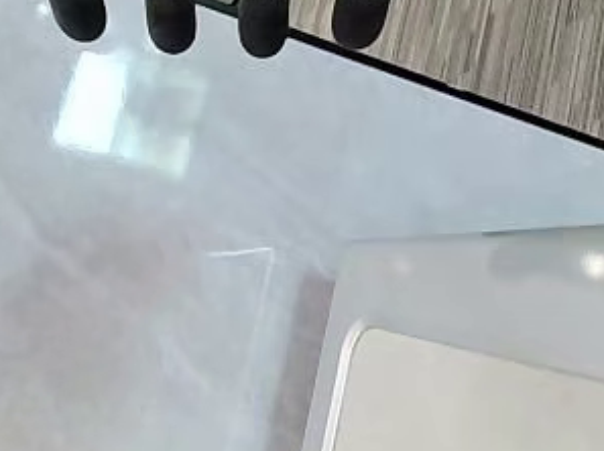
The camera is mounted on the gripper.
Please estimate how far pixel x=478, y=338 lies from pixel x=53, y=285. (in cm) 22.0
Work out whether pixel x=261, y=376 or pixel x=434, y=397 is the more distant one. pixel x=261, y=376
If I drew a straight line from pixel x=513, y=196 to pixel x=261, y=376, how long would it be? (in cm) 19.2
